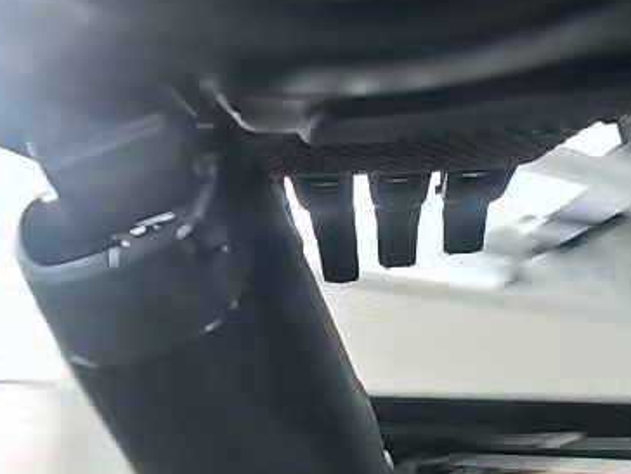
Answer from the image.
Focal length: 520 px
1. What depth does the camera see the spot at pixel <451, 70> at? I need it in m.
Close to 0.052 m.
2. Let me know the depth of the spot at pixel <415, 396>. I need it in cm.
Depth: 42.4 cm.
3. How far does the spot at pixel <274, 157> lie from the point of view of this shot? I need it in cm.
7.6 cm from the camera.
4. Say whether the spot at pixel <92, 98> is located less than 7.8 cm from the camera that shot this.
Yes
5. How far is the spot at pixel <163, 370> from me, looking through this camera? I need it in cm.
That's 5.9 cm.
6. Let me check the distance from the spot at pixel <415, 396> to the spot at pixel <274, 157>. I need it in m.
Close to 0.387 m.
